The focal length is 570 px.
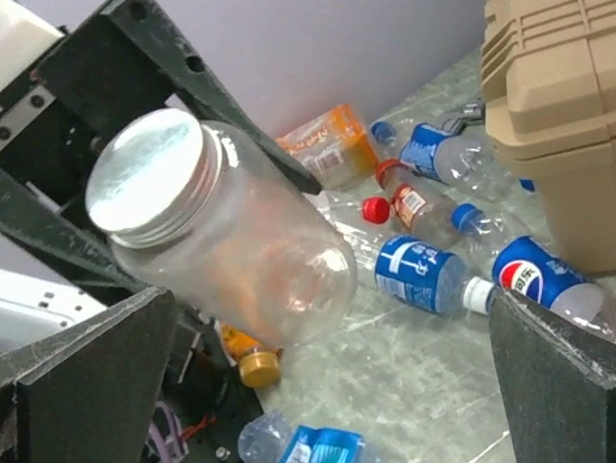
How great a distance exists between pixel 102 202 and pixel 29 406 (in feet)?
0.457

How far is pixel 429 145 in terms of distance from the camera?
2.190 ft

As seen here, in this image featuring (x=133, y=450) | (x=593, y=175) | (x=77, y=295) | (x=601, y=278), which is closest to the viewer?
(x=133, y=450)

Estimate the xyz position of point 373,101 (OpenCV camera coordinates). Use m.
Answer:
(0.101, -0.201, 0.865)

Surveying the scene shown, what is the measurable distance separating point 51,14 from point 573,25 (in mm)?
558

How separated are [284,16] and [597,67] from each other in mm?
490

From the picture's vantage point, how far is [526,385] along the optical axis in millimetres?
114

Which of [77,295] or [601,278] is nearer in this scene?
[601,278]

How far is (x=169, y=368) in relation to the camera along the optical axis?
0.525 metres

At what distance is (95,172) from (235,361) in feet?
1.398

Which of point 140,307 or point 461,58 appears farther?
point 461,58

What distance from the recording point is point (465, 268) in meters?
0.541

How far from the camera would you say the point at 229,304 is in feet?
0.757

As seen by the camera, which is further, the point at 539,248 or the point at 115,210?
the point at 539,248

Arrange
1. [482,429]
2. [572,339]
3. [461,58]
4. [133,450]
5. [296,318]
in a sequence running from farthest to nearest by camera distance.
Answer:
[461,58]
[482,429]
[296,318]
[133,450]
[572,339]

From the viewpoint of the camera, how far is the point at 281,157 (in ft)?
0.825

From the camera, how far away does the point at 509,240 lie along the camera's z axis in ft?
1.663

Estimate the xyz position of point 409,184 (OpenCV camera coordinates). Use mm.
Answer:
(115, -53, 629)

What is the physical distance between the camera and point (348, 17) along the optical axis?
79.2cm

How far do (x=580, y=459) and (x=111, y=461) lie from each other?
3.43 inches

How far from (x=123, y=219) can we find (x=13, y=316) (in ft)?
1.243

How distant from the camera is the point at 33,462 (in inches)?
3.45

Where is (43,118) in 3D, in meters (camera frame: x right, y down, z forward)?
(-0.121, -0.052, 0.269)
